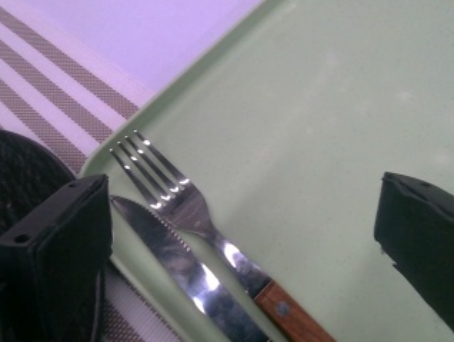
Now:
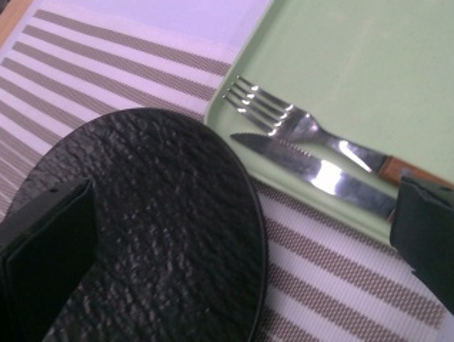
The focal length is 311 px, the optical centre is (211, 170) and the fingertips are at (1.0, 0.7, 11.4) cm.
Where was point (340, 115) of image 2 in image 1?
[237, 209]
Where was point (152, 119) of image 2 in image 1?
[18, 150]
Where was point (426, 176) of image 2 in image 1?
[303, 319]
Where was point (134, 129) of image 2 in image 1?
out of view
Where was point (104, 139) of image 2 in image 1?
out of view
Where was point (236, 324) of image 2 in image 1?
out of view
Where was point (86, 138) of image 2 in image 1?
out of view
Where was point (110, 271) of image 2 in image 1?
out of view
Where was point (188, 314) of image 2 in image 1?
out of view
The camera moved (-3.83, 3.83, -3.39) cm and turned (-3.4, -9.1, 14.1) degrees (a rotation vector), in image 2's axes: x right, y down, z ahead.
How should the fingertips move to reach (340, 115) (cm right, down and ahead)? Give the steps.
Same point in image 1: (237, 209)
Lens distortion: small
Without the rotation = (237, 209) rotated by (3.4, 9.1, -14.1) degrees = (294, 178)
Shift in y = 178 - 115 = 63 px
Pixels from centre = 178 - 170 = 8 px
Depth = (focal length * move down - pixels from centre * move ahead) / shift = (311 * 3.83 - 8 * (-3.39)) / 63 = (1191.13 - (-27.12)) / 63 = 1218.25 / 63 = 19.3 cm
Right of the camera = (x - centre x) * depth / focal length = (340 - 211) * 19.3 / 311 = 8.0 cm
Down from the camera = (y - centre y) * depth / focal length = (115 - 170) * 19.3 / 311 = -3.4 cm
From the fingertips = (right, down, depth) - fingertips = (8.0, -3.4, 19.3) - (1.0, 0.7, 11.4) = (7.0, -4.1, 7.9) cm
Would the fingertips close on that exact spot? no
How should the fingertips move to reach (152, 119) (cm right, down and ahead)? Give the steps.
Same point in image 1: (18, 150)
Lens distortion: small
Without the rotation = (18, 150) rotated by (3.4, 9.1, -14.1) degrees = (79, 172)
Shift in x = 79 - 152 = -73 px
Pixels from centre = 79 - 211 = -132 px
Depth = (focal length * move right - pixels from centre * move ahead) / shift = (311 * (-3.83) - (-132) * (-3.39)) / (-73) = (-1191.13 - 447.48) / (-73) = -1638.61 / (-73) = 22.4 cm
Right of the camera = (x - centre x) * depth / focal length = (152 - 211) * 22.4 / 311 = -4.2 cm
Down from the camera = (y - centre y) * depth / focal length = (119 - 170) * 22.4 / 311 = -3.7 cm
From the fingertips = (right, down, depth) - fingertips = (-4.2, -3.7, 22.4) - (1.0, 0.7, 11.4) = (-5.2, -4.4, 11.0) cm
Would the fingertips close on that exact spot? no
